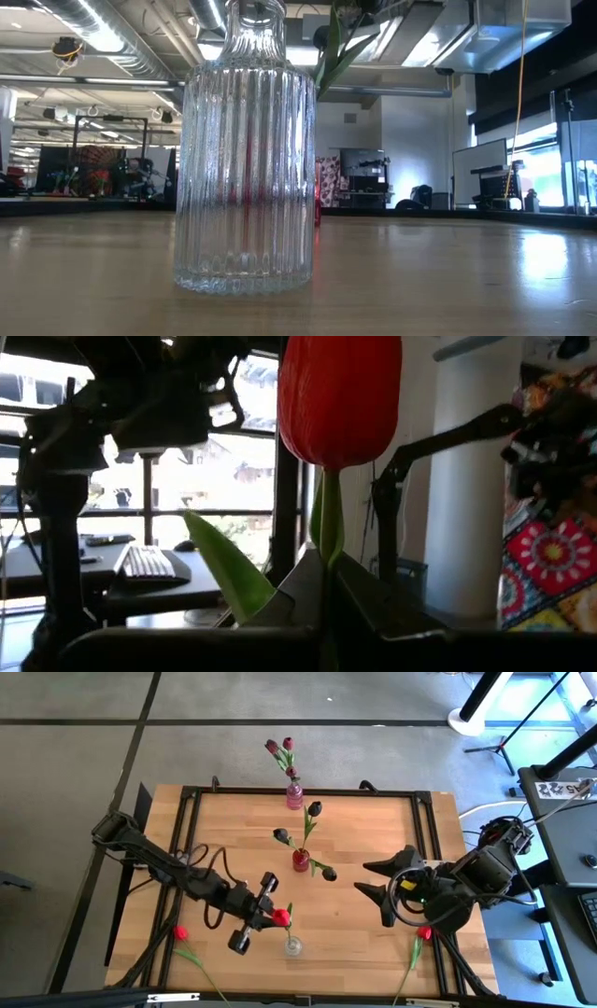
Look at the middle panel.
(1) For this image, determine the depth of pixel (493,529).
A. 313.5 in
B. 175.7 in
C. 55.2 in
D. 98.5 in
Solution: D
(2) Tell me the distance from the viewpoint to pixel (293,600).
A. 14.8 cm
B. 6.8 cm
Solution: B
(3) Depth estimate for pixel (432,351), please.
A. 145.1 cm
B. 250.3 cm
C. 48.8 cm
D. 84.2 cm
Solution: B
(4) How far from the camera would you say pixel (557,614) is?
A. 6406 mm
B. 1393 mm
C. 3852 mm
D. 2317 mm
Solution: B
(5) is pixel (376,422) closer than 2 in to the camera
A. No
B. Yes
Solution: A
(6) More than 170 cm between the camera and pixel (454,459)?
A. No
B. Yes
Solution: B
